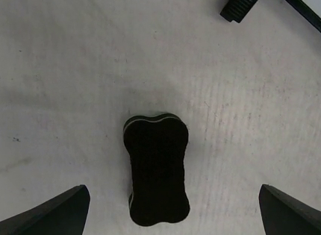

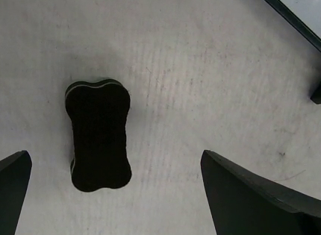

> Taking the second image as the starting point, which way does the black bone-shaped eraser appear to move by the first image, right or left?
right
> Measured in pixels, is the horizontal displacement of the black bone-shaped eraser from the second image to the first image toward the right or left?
right
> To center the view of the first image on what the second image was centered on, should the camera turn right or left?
right
